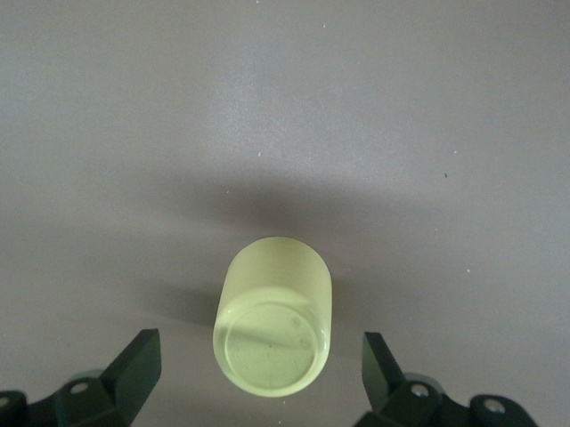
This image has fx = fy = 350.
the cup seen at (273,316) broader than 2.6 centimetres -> Yes.
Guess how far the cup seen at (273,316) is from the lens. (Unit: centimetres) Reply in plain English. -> 16.0 centimetres from the camera.
